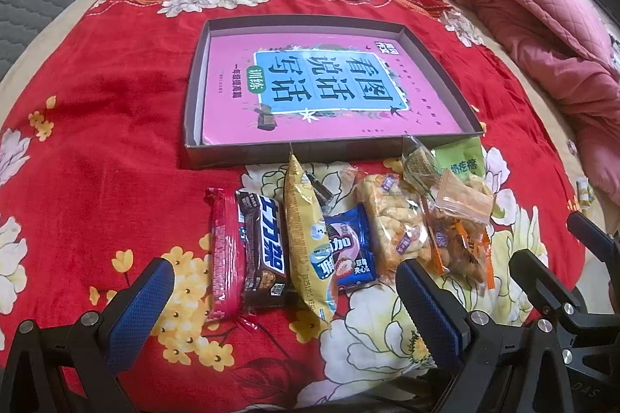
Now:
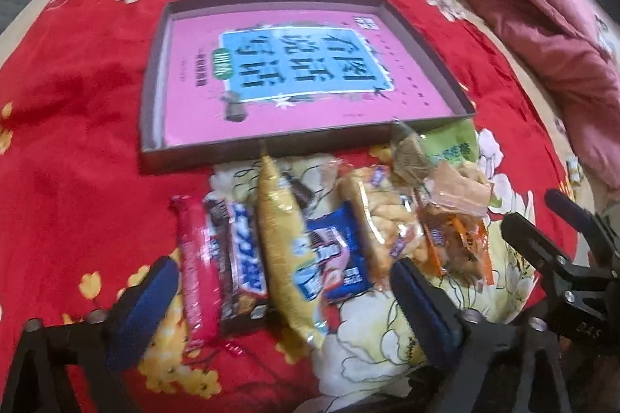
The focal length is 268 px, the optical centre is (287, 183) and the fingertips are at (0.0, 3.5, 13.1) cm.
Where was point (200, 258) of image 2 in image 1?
[229, 240]
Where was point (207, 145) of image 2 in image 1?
[241, 146]
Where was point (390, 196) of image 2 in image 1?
[399, 199]
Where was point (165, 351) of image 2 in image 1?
[187, 322]
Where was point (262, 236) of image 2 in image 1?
[285, 222]
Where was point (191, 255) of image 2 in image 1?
[221, 237]
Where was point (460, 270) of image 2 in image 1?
[463, 273]
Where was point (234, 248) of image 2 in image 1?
[260, 231]
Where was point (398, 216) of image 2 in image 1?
[405, 218]
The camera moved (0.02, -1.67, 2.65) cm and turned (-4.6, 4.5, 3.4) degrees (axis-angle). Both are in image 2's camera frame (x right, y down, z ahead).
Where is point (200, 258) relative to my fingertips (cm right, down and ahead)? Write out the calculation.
Match in image 1: (229, 240)
Lens distortion: too large to triangulate
Estimated depth ≈ 14.3 cm
Right of the camera ≈ -5.0 cm
Down from the camera ≈ 4.3 cm
From the fingertips = (right, down, depth) - fingertips = (-5.0, 4.3, 14.3) - (0.0, 3.5, 13.1) = (-5.0, 0.8, 1.2) cm
Between the fingers? maybe
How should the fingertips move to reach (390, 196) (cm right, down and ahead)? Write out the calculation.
Match in image 1: (399, 199)
Lens distortion: small
With the camera's turn undone = (399, 199) rotated by (4.6, -4.5, -3.4) degrees = (375, 171)
Shift in y = 171 - 196 = -25 px
Pixels from centre = 171 - 183 = -12 px
Depth = (focal length * move down - pixels from centre * move ahead) / shift = (268 * (-1.67) - (-12) * 2.65) / (-25) = (-447.56 - (-31.8)) / (-25) = -415.76 / (-25) = 16.6 cm
Right of the camera ≈ 6.8 cm
Down from the camera ≈ 0.8 cm
From the fingertips = (right, down, depth) - fingertips = (6.8, 0.8, 16.6) - (0.0, 3.5, 13.1) = (6.8, -2.7, 3.5) cm
Between the fingers? no
